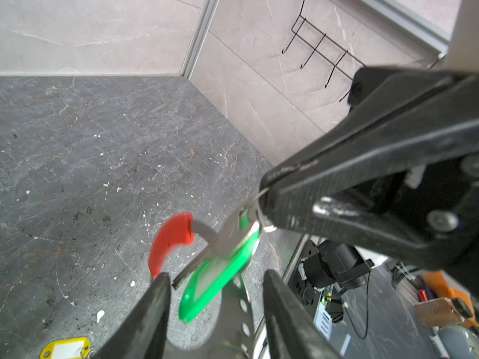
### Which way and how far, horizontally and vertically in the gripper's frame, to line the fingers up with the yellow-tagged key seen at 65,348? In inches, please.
left 7.1 inches, then down 7.9 inches

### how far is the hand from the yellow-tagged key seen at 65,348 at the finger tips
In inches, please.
10.9 inches

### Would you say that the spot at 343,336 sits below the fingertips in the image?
yes

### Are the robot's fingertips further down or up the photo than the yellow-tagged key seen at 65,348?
up

